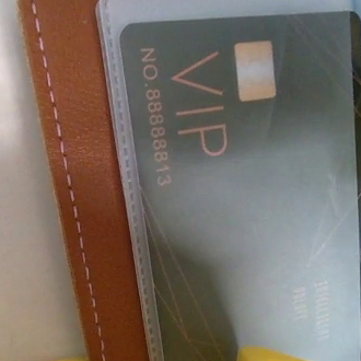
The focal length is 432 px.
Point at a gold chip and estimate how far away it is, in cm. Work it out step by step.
Location: (255, 69)
Opposite edges: (252, 41), (257, 100)
Span in pixels = √((257 - 252)² + (100 - 41)²) = 59 px
True span ≈ 1.1 cm
Depth = focal length × true span / span in pixels = 432 × 1.1 / 59 = 8.1 cm
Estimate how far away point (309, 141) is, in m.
0.091
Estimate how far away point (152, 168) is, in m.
0.080
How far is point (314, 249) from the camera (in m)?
0.096
